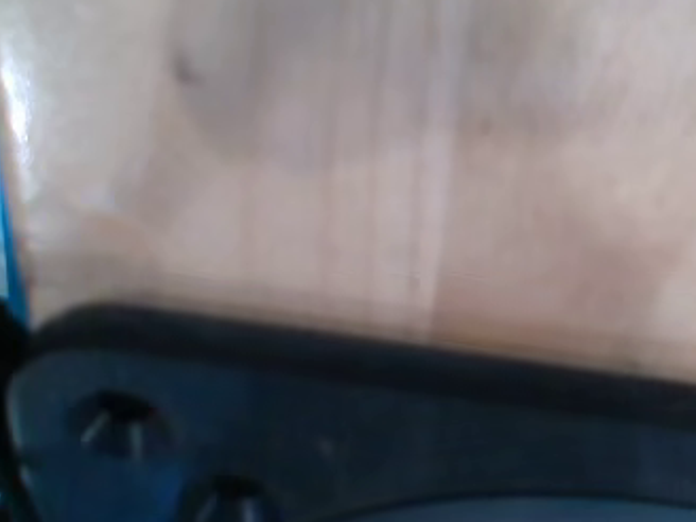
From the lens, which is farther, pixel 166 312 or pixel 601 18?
pixel 166 312

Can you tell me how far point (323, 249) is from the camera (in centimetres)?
13.0

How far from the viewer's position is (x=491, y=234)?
0.411 feet

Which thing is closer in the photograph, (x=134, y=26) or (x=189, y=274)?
(x=134, y=26)

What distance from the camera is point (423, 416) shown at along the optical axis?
5.40 inches

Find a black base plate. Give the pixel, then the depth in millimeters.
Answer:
[548, 429], 136 millimeters

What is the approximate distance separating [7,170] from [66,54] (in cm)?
1.7

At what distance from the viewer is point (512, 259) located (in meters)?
0.13

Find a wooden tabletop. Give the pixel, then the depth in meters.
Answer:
(486, 49), 0.110 meters

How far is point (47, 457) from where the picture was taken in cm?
15.2

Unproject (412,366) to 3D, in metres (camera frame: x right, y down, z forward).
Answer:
(0.007, 0.011, 0.137)

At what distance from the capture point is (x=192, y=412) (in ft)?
0.47

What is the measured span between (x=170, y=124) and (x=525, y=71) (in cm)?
3.4

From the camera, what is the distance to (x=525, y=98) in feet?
0.37

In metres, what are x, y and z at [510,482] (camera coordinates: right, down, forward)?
(0.018, 0.024, 0.139)

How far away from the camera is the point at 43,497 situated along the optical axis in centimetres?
15.8

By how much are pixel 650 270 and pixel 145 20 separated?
0.05 metres

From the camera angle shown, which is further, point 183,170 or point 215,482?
point 215,482
